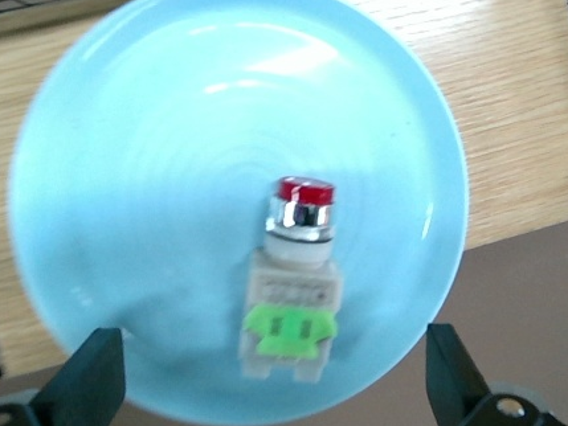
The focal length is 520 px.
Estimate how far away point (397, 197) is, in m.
0.230
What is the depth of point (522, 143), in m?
0.241
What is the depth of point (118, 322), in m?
0.216
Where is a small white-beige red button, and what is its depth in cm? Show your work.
Location: (295, 277)
Endpoints: (284, 366), (309, 179)
Apparent size = √((309 - 284)² + (366 - 179)²) = 189 px
Real size ≈ 7.6 cm
Distance = focal length × real size / apparent size = 520 × 7.6 / 189 = 20.9 cm
